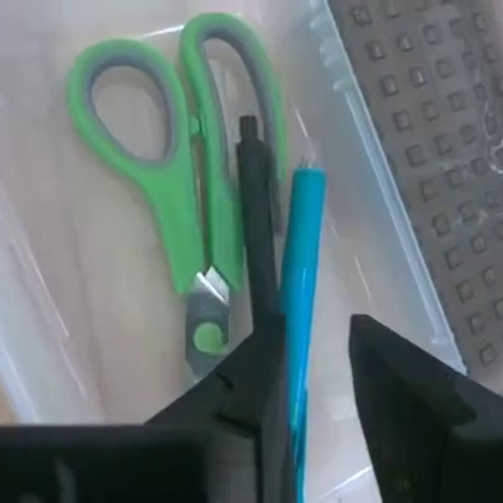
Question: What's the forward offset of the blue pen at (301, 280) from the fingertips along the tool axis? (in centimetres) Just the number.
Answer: 5.6

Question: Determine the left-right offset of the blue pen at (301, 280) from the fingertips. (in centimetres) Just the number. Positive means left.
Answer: 0.2

